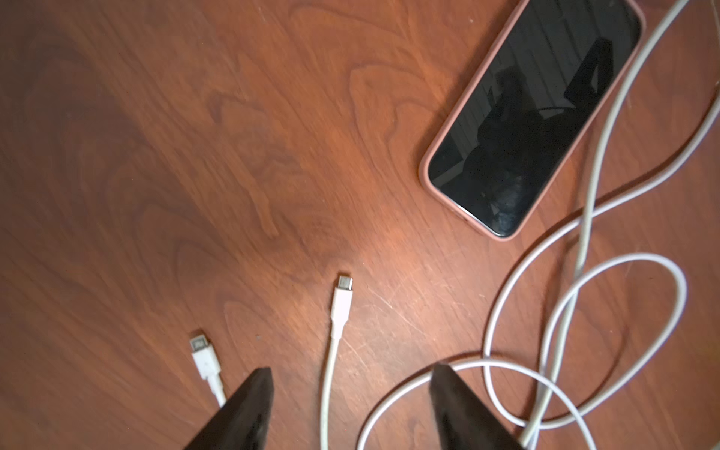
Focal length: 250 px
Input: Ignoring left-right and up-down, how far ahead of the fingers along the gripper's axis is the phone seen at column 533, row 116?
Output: Only counting the approach direction, the phone seen at column 533, row 116 is forward of the fingertip plane by 4.2 inches.
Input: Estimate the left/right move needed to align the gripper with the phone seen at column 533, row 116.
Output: The off-center distance of the phone seen at column 533, row 116 from the gripper centerline is 4.4 inches right.
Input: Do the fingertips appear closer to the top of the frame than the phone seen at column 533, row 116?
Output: No.
